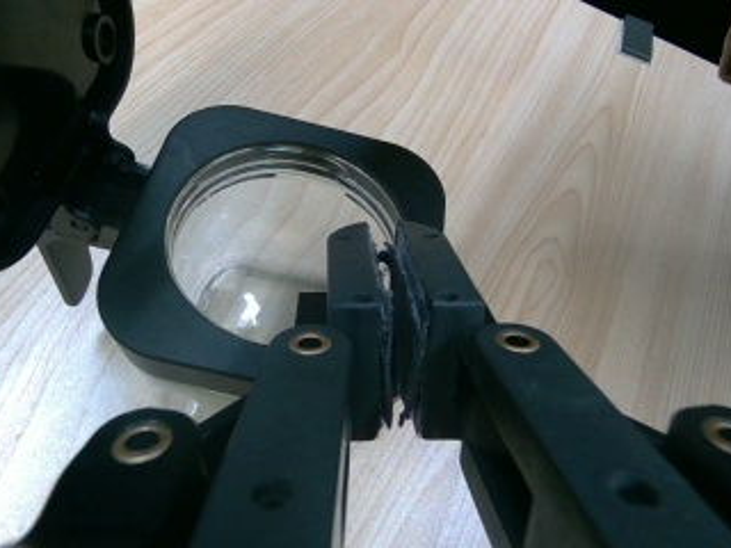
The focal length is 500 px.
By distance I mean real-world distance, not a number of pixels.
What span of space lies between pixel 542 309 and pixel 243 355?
0.532 feet

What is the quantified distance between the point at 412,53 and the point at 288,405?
0.27 meters

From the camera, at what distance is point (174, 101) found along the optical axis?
0.778 ft

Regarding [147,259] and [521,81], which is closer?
[147,259]

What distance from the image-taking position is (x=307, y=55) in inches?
10.71

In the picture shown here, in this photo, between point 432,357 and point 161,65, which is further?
point 161,65

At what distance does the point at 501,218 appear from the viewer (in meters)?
0.24

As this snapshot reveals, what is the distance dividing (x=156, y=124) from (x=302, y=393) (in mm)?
206

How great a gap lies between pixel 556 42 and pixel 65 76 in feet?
1.00

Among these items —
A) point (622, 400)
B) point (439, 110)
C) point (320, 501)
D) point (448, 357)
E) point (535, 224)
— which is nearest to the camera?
point (320, 501)

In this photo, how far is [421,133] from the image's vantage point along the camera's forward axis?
0.26 meters

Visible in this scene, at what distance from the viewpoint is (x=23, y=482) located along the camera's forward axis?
0.15 metres

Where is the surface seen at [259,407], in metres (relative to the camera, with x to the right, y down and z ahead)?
(-0.013, 0.016, 0.060)

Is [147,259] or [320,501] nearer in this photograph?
[320,501]

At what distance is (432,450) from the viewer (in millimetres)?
180

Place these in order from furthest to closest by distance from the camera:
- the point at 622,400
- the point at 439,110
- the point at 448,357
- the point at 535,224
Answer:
the point at 439,110, the point at 535,224, the point at 622,400, the point at 448,357

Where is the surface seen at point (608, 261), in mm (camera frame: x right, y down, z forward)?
(116, -6, 240)

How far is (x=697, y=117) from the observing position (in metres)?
0.31

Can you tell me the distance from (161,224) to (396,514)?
0.400 feet

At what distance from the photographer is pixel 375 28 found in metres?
0.30

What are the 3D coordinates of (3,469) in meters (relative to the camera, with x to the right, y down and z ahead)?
(-0.113, 0.061, 0.150)

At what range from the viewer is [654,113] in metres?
0.31

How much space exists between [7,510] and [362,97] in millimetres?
230
